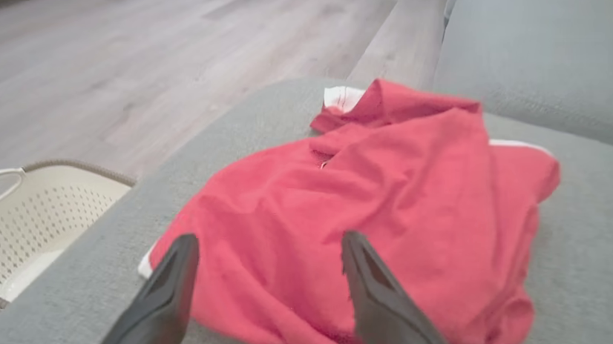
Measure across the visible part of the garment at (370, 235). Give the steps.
Real size ~ 16.7 cm
Edges: (255, 153), (520, 342)
Apparent size = sqrt((520 - 255)**2 + (342 - 153)**2) = 325 px
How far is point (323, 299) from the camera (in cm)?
14.8
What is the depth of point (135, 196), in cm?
25.4
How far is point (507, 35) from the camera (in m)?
0.596
